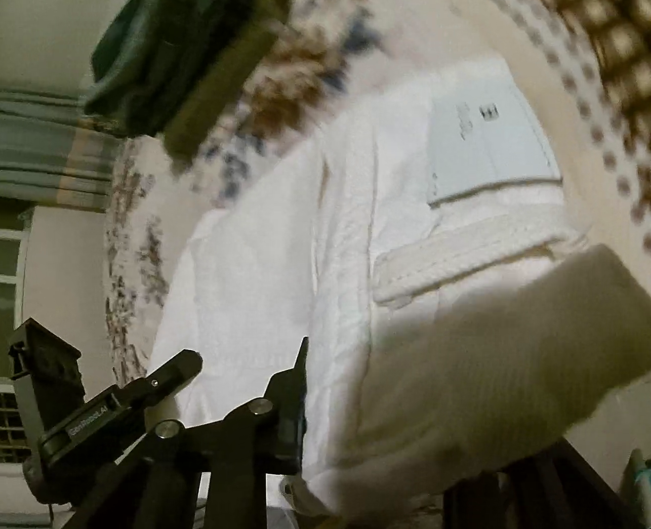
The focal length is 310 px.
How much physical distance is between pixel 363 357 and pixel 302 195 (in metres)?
0.111

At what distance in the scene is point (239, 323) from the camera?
18.1cm

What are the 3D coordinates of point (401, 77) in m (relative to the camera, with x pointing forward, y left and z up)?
(0.236, -0.064, 0.169)

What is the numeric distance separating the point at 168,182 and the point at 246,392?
22.87 inches

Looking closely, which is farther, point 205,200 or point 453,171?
point 205,200

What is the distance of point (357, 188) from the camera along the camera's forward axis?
13.2 cm

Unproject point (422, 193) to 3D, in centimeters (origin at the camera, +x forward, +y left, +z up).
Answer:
(11.6, -3.8, 2.8)

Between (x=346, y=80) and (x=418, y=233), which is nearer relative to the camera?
(x=418, y=233)

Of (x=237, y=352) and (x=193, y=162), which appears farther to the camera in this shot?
(x=193, y=162)

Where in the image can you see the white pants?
(304, 252)

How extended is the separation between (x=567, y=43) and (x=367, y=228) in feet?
0.738

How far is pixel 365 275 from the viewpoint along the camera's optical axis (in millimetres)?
104

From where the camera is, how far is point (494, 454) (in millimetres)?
54

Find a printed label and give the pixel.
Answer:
[487, 146]

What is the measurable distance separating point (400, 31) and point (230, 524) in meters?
0.350

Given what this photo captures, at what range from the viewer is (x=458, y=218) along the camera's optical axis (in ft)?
0.335

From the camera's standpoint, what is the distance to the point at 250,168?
0.380 m

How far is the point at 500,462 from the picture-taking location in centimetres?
5.3

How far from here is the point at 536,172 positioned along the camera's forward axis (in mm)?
90
